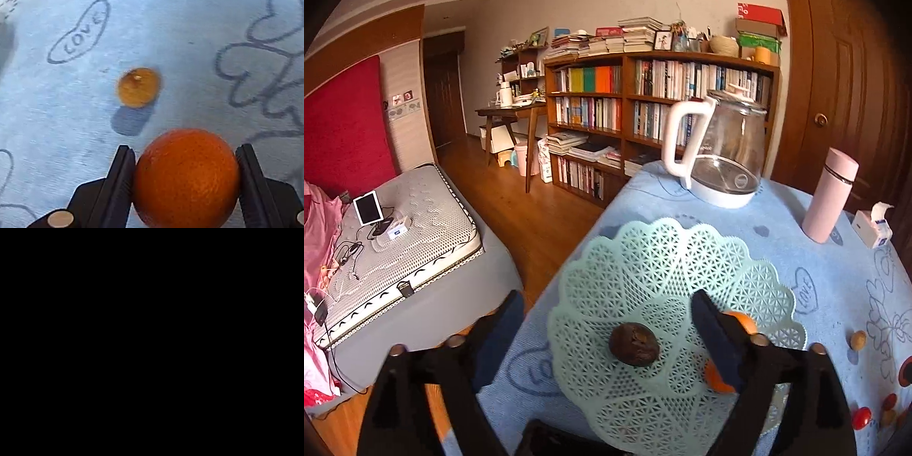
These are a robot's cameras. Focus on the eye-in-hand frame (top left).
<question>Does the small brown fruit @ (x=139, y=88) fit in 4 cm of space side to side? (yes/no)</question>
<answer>yes</answer>
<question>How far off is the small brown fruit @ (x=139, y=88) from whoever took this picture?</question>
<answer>~8.3 in</answer>
